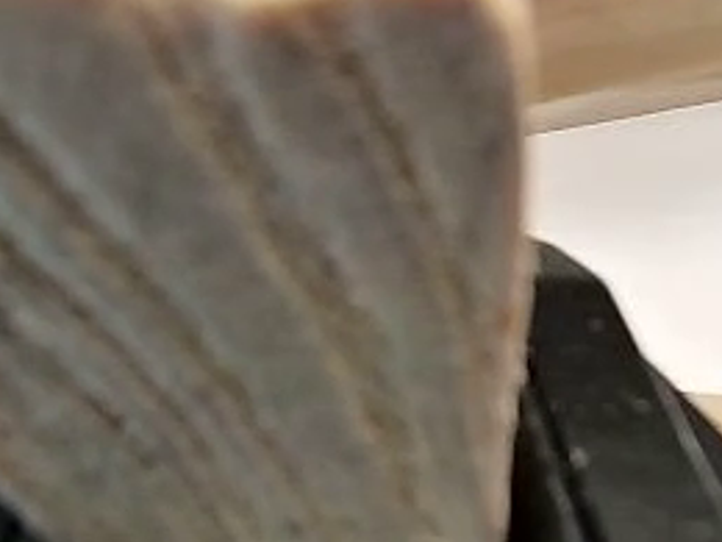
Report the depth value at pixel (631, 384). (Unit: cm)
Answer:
6.7 centimetres.
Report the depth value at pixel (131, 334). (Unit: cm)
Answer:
5.4 centimetres.
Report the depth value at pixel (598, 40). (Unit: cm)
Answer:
6.1 centimetres.
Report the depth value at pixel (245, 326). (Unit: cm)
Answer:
5.4 centimetres.
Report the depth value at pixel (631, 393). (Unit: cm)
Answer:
6.6 centimetres.
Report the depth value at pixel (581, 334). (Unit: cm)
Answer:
7.0 centimetres.
